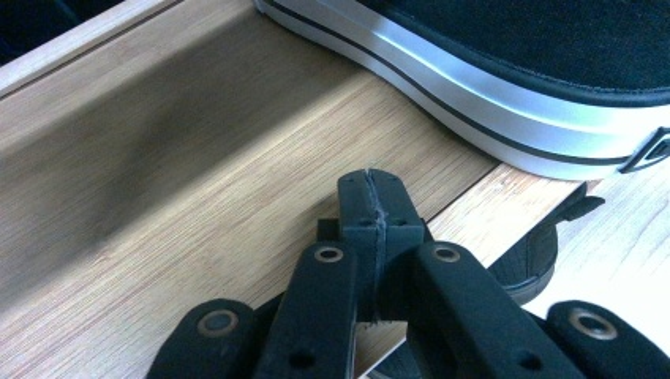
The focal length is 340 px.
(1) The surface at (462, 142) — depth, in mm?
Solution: 121 mm
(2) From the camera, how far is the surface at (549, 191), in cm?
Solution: 10.8 cm
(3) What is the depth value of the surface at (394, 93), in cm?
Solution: 13.7 cm
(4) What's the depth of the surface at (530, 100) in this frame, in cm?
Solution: 9.9 cm
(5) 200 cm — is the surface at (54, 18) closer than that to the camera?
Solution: yep
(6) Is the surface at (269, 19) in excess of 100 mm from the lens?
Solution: yep
